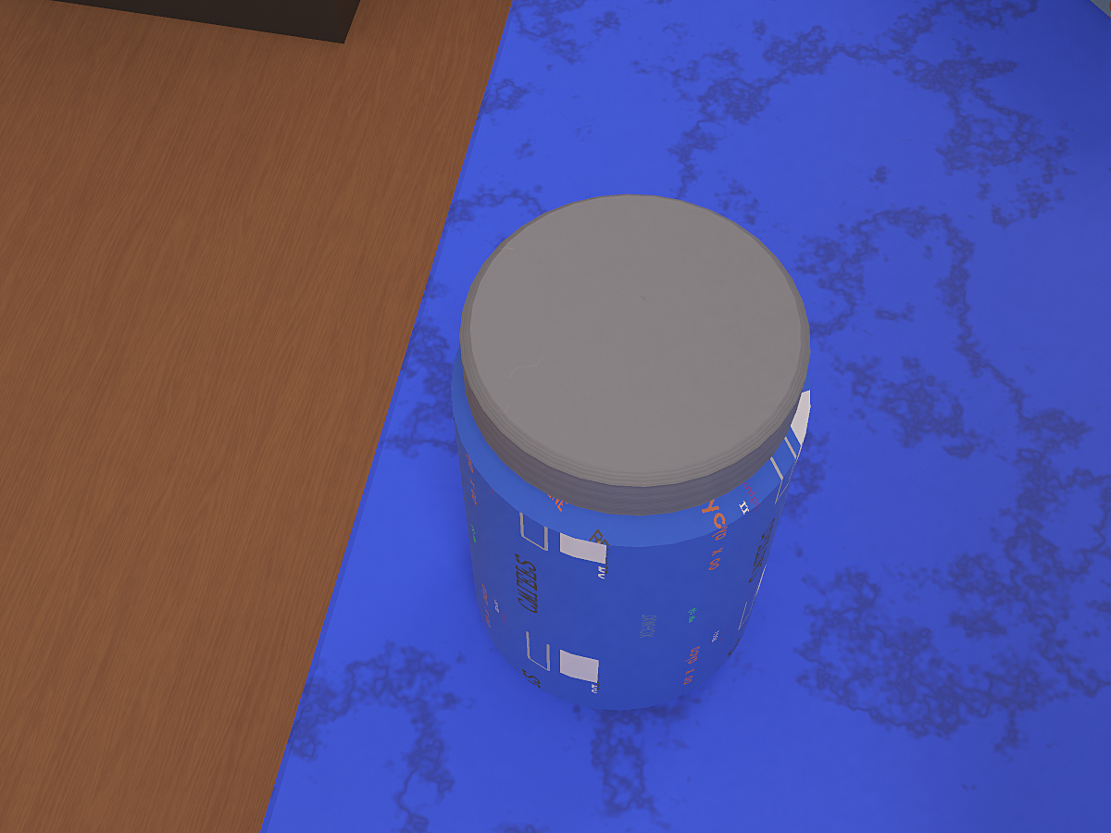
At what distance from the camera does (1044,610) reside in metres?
0.348

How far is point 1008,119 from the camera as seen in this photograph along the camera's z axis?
1.405 feet

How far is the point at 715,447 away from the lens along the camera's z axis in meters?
0.241

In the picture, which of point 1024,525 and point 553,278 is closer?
point 553,278

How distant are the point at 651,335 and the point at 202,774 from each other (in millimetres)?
1137

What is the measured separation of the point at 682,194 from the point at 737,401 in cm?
18.0

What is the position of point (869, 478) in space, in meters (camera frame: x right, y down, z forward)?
(0.081, 0.016, 0.367)

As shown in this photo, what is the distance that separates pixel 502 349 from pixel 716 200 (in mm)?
179

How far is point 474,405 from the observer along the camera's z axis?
0.829 ft

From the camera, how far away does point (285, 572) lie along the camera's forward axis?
1.385m

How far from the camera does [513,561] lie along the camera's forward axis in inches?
10.99

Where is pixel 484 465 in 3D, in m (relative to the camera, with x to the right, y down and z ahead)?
(-0.013, 0.009, 0.260)

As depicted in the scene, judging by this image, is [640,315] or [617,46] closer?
[640,315]

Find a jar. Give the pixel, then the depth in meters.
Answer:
(627, 441), 0.241 meters

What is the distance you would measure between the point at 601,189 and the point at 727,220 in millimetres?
154

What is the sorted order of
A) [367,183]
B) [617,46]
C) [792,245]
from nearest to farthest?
[792,245] → [617,46] → [367,183]

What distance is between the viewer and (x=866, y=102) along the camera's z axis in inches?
17.00

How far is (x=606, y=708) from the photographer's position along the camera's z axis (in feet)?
1.080
